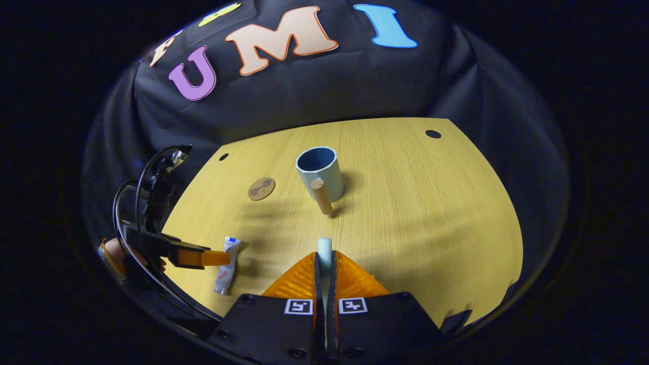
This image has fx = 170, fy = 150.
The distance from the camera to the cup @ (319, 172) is 0.27 meters.
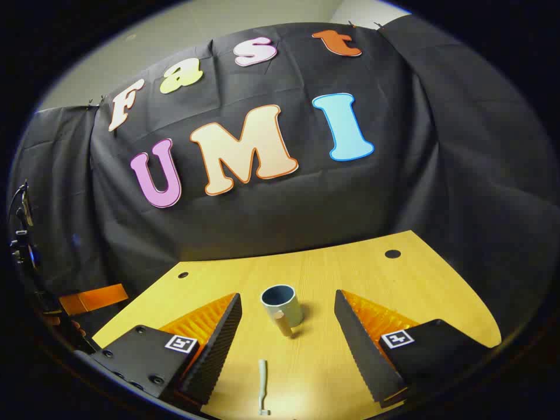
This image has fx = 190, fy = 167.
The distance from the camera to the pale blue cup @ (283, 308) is 0.32 meters.
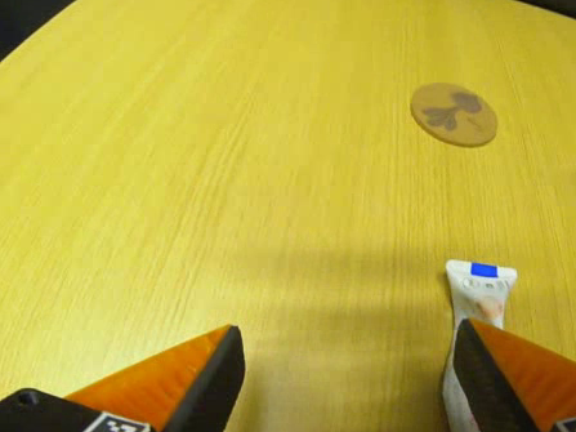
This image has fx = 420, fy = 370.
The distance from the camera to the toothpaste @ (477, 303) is 0.22 meters.
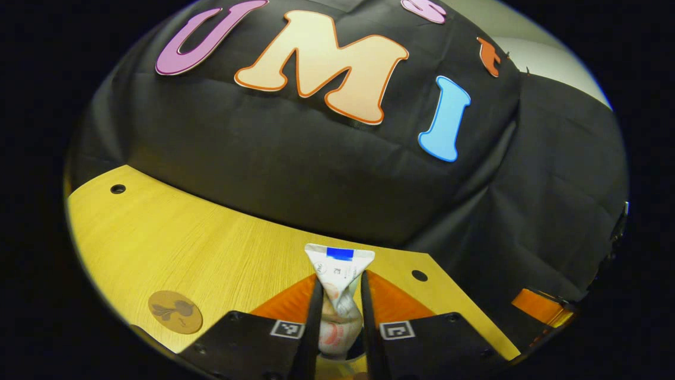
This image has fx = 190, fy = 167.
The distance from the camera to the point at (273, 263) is 0.32 meters.
